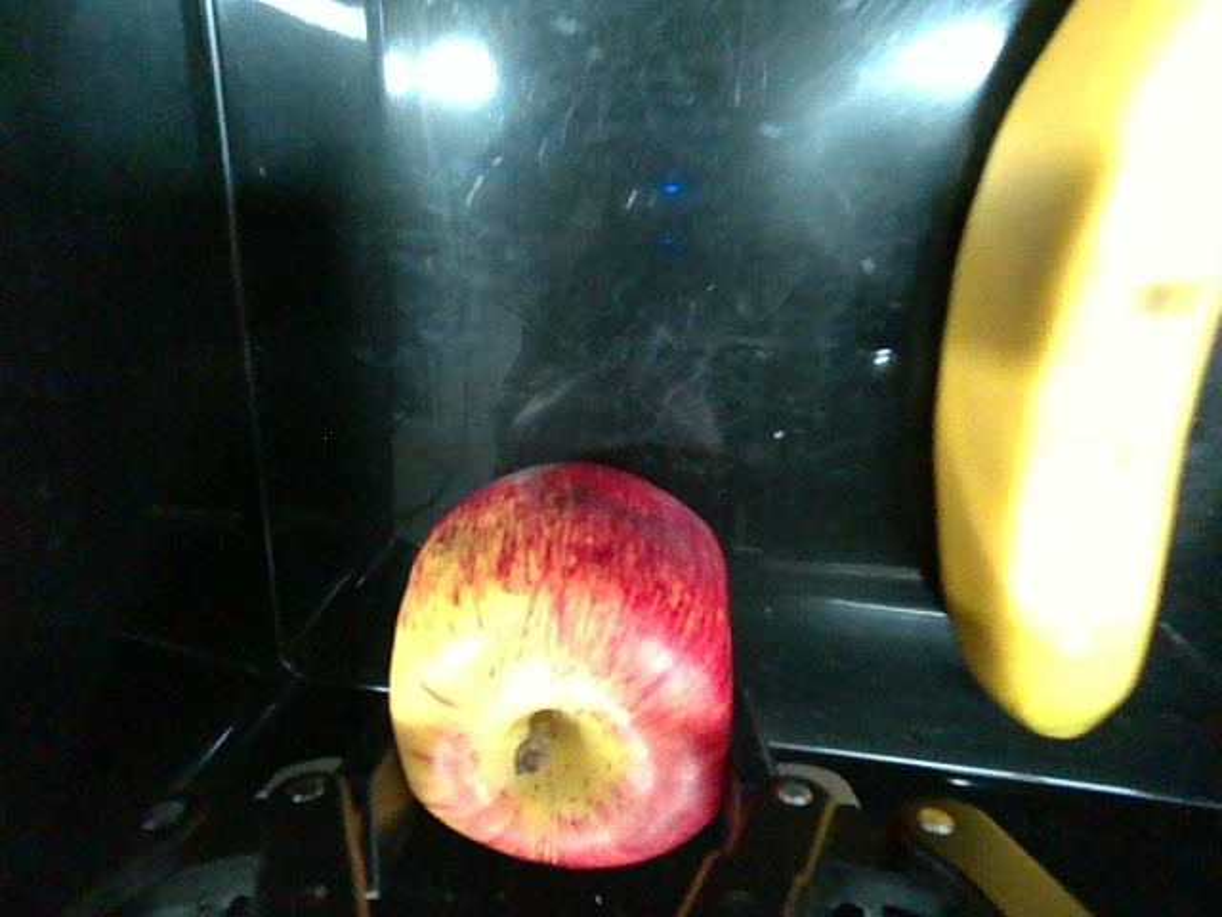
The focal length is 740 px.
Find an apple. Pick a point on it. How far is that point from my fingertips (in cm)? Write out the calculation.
Where the fingertips would meet: at (570, 746), depth ~ 16.4 cm
Apple: at (564, 660), depth ~ 11.9 cm
Forward = object depth - fingertip depth = 11.9 - 16.4 = -4.5 cm
Right of the fingertips ~ 0.2 cm
Down from the fingertips ~ -3.1 cm
Straight-line distance = sqrt(forward**2 + right**2 + down**2) = sqrt((-4.5)**2 + 0.2**2 + (-3.1)**2) = 5.5 cm
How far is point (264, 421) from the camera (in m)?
0.19
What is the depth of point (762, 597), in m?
0.19
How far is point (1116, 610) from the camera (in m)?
0.14
